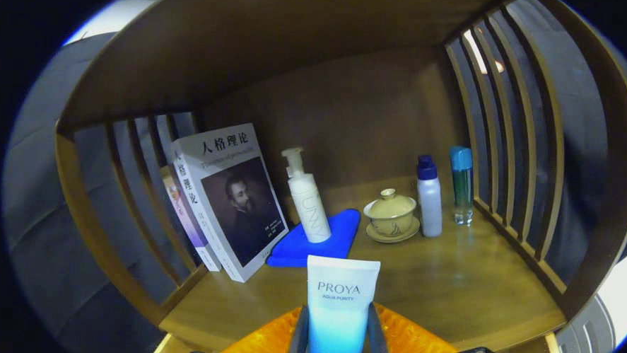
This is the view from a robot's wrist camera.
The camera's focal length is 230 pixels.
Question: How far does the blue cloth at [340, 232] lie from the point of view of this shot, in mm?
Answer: 382

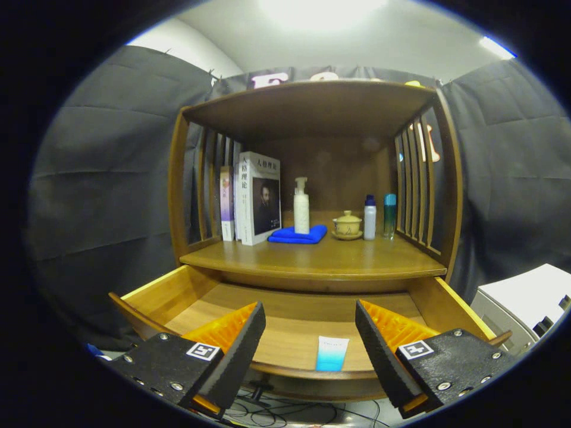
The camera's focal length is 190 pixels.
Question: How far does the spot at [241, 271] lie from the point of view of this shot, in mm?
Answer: 329

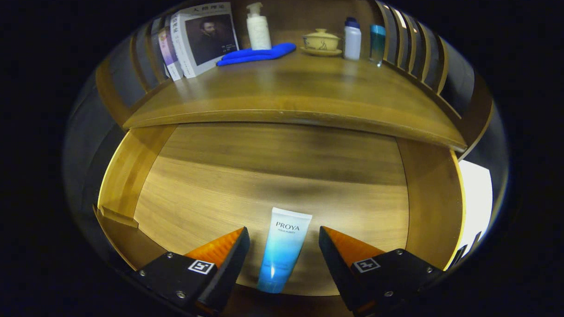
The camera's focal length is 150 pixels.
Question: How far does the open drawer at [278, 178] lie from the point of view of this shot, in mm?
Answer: 212

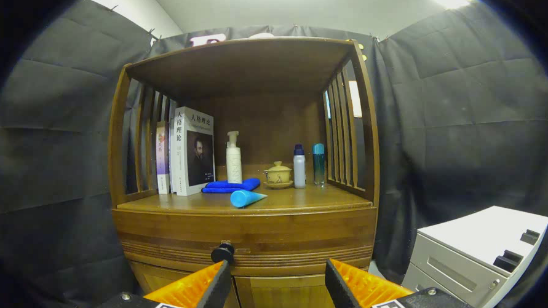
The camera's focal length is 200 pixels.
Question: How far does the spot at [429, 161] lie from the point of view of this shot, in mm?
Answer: 875

